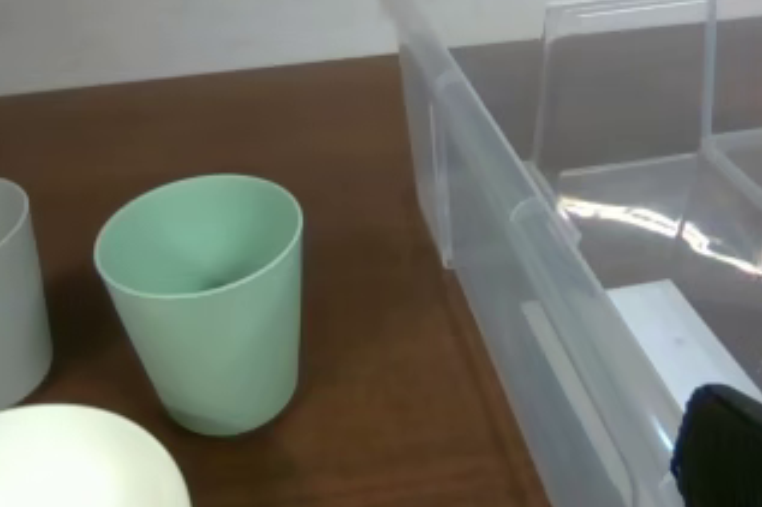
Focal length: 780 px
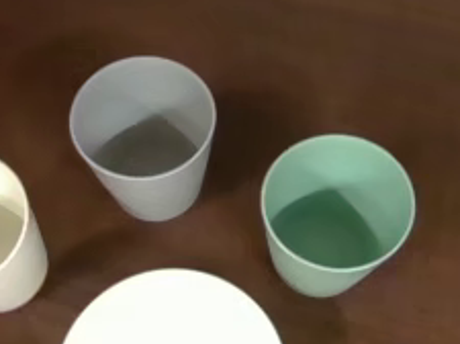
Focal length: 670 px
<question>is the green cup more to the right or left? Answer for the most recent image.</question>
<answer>right</answer>
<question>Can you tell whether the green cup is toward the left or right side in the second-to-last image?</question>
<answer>left</answer>
